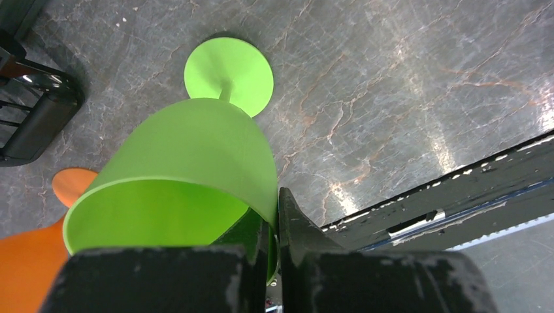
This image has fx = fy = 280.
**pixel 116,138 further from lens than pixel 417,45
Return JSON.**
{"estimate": true}

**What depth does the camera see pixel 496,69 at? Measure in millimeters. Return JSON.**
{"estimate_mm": 239}

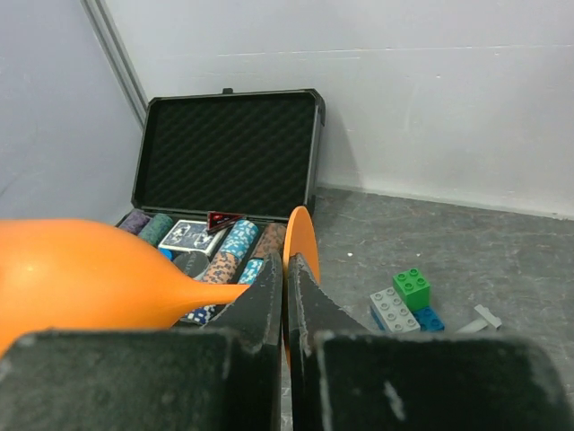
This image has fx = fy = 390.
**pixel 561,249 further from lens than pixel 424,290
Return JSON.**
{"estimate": true}

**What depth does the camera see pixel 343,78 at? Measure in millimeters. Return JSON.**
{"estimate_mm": 608}

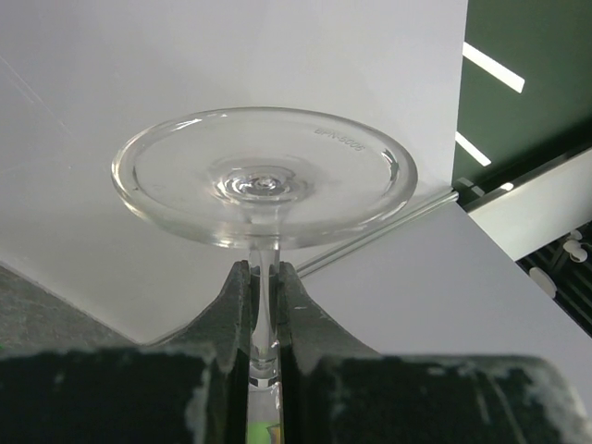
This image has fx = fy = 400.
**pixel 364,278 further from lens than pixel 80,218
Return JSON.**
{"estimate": true}

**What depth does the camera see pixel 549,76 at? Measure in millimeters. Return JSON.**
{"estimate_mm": 1476}

